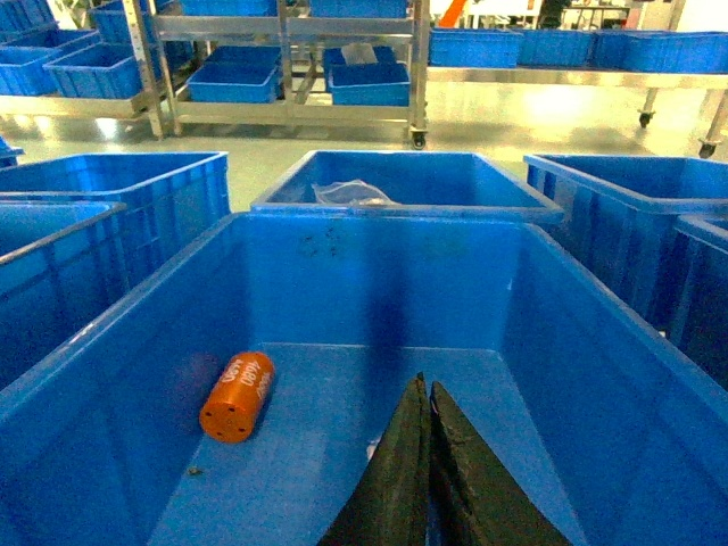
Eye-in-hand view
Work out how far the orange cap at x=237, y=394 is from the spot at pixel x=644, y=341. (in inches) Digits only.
11.9
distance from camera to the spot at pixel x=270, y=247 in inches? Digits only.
19.2
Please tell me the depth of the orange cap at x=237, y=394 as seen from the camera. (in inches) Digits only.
15.0
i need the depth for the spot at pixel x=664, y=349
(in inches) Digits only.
9.6
